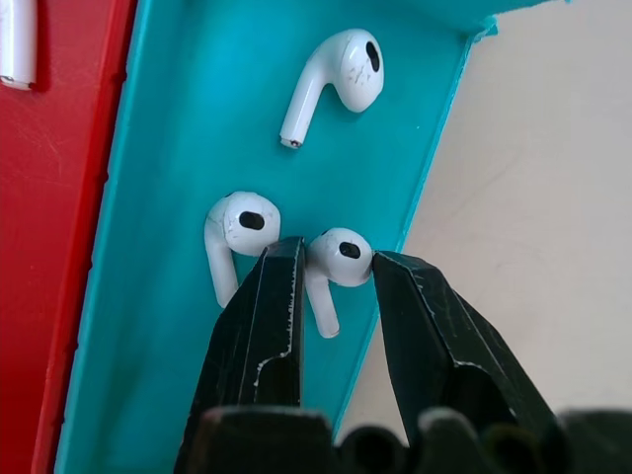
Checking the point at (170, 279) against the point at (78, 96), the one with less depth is the point at (78, 96).
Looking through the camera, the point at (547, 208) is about 13 centimeters away.
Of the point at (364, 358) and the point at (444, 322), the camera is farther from the point at (364, 358).
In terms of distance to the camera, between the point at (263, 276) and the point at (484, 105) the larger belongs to the point at (484, 105).
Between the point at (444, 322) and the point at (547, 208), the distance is 8 centimeters.
